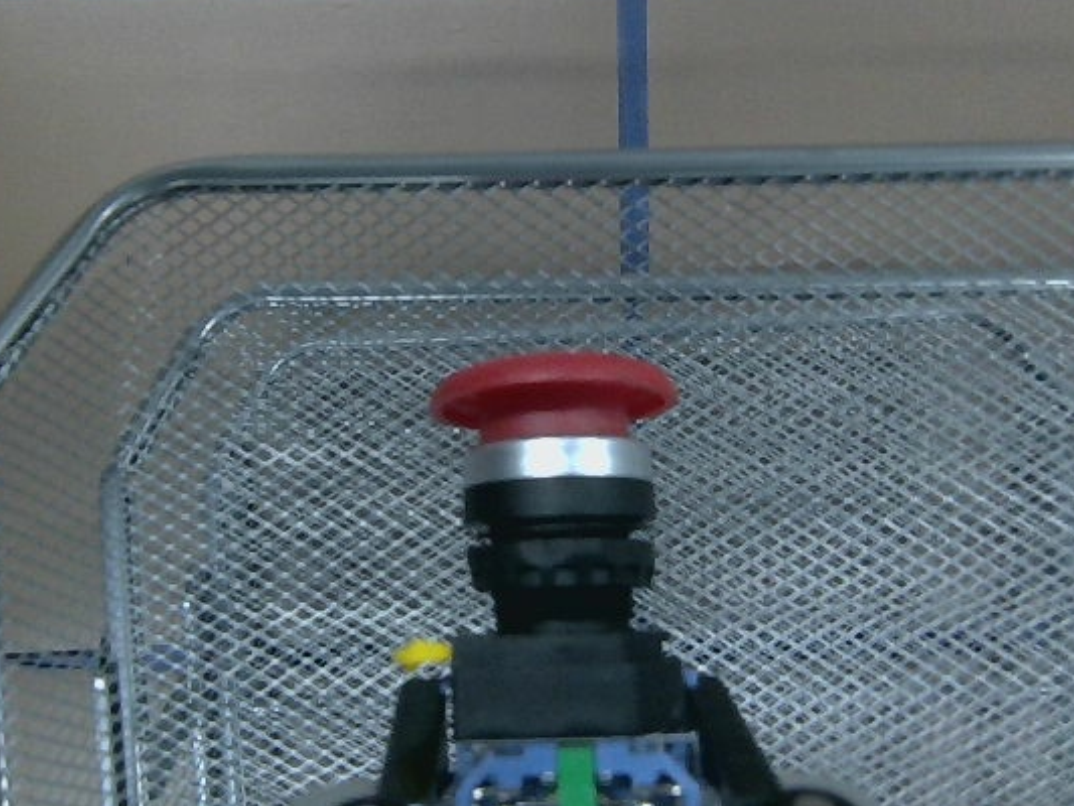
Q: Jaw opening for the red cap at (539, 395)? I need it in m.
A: Approximately 0.014 metres.
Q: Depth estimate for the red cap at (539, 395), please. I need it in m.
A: 0.163 metres from the camera.
